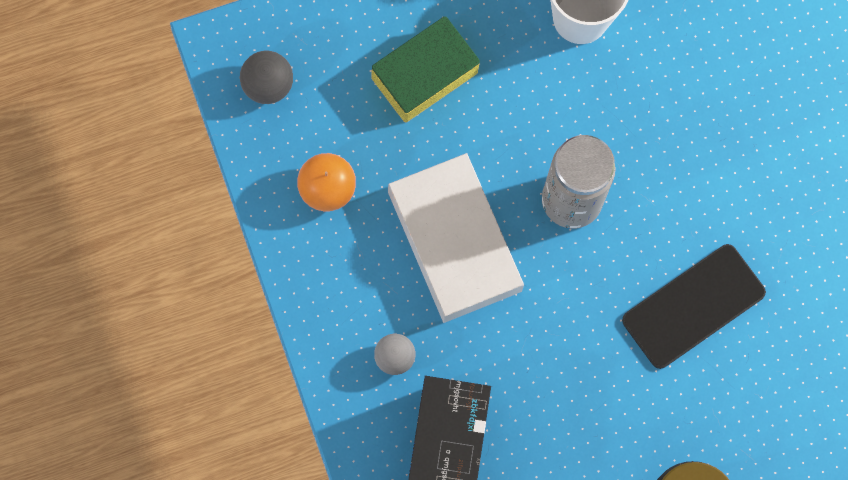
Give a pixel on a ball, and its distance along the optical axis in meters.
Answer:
[266,77], 2.574 meters

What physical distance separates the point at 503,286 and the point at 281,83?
0.32 meters

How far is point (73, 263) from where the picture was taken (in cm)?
353.4

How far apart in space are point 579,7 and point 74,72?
1164 millimetres

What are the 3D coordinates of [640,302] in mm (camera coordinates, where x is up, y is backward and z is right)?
(-66, -2579, 227)

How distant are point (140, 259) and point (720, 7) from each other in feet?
3.84

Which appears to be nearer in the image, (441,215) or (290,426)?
(441,215)

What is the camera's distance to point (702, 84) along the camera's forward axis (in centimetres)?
264.6

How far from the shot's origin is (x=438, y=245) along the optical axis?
100.66 inches

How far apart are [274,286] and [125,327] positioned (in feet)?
3.21

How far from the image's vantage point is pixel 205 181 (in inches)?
140.52

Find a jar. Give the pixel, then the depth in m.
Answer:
[578,181], 2.462 m

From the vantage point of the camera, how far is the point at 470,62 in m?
2.60

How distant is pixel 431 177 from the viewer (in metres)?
2.57

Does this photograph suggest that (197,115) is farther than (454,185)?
Yes

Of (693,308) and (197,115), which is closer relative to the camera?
(693,308)

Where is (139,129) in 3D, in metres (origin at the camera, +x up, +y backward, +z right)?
(0.161, -3.585, -0.415)

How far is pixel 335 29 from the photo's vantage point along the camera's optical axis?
8.684 ft

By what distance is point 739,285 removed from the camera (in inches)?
101.78
